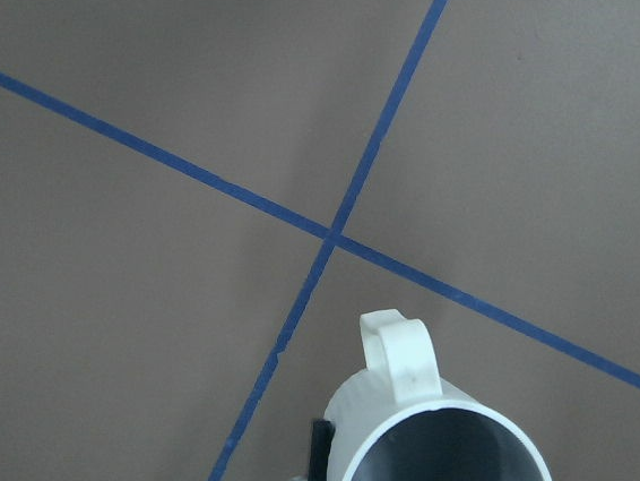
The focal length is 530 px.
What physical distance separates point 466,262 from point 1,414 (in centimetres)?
39.3

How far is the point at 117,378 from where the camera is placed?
16.58 inches

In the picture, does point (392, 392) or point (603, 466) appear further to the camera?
point (603, 466)

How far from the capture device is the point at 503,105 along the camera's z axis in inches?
15.90

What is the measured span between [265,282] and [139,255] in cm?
10.2

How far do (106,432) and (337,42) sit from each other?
35.9cm

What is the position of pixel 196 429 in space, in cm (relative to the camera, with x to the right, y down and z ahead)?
(-9.9, 15.1, 41.9)

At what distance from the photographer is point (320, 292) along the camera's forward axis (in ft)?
1.354

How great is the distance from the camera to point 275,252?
41.4 centimetres

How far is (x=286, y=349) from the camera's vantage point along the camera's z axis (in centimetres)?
41.5

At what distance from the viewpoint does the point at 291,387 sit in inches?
16.34

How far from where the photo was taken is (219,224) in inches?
16.36

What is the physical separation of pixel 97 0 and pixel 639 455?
554 mm

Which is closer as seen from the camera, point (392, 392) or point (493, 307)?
point (392, 392)

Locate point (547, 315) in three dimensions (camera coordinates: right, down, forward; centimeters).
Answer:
(17.7, 5.8, 40.5)

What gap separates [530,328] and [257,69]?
0.961 ft

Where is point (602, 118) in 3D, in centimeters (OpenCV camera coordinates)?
(21.6, -9.3, 40.1)

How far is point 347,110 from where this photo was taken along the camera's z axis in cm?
41.0

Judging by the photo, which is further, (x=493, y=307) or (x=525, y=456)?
(x=493, y=307)

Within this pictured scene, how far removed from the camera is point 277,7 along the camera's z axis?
41.1cm

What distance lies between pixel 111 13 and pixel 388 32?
0.714 feet
